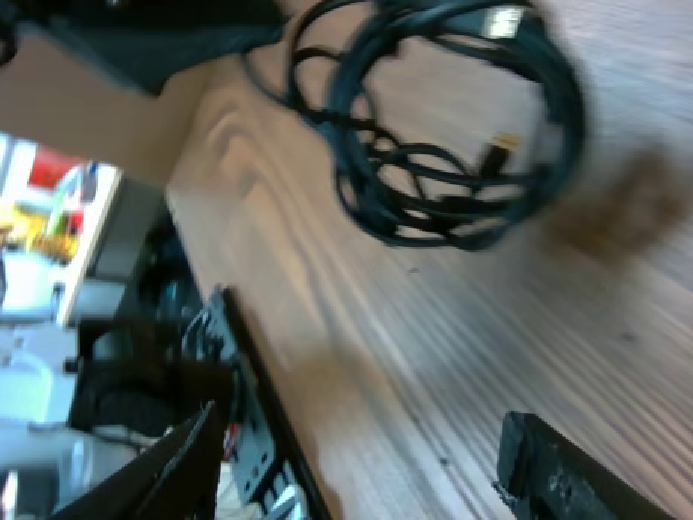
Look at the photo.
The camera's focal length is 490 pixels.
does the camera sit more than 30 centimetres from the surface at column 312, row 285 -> Yes.
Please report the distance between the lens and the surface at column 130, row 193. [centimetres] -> About 215.1 centimetres.
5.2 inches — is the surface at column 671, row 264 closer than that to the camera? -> No.
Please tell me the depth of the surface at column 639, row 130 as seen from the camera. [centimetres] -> About 23.8 centimetres.
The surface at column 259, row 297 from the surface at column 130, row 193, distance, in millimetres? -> About 1859 millimetres.
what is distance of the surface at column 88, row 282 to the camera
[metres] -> About 2.327 metres.
